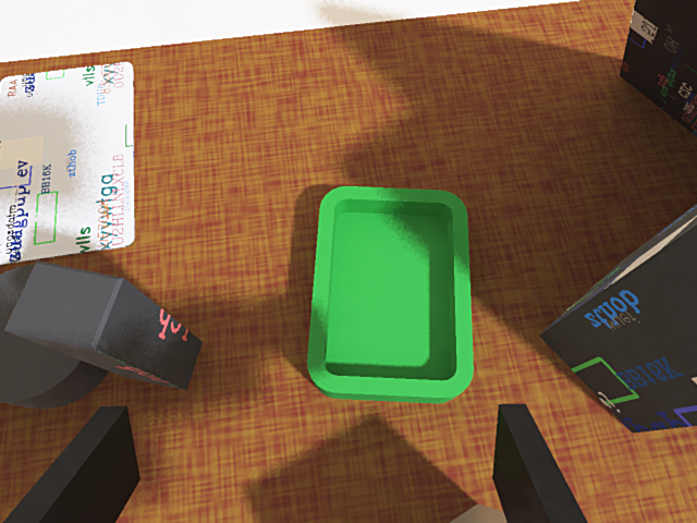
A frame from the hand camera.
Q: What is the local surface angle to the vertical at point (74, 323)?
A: about 90 degrees
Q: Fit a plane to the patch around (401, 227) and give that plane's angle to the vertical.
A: about 90 degrees
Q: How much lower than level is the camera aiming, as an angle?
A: about 68 degrees
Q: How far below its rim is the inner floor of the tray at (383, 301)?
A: about 10 mm
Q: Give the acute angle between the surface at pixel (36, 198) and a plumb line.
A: about 90 degrees
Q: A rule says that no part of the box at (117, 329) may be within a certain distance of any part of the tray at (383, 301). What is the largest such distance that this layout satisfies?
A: about 37 mm
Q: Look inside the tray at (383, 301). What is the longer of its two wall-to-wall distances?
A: about 60 mm
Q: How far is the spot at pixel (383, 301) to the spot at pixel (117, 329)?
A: about 86 mm
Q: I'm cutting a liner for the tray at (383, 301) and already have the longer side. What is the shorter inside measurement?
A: about 40 mm
